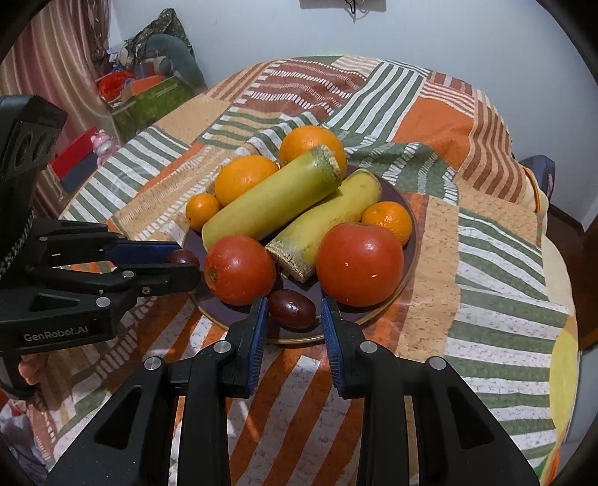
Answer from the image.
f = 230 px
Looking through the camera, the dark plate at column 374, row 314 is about 12 cm away.
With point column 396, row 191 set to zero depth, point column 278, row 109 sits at 14 cm.
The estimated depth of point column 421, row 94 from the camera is 32 cm.
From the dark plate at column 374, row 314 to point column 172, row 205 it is 25 cm.
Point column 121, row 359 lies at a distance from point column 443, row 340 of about 23 cm.
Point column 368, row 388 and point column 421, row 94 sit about 48 cm from each other.
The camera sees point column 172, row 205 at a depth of 26 cm.
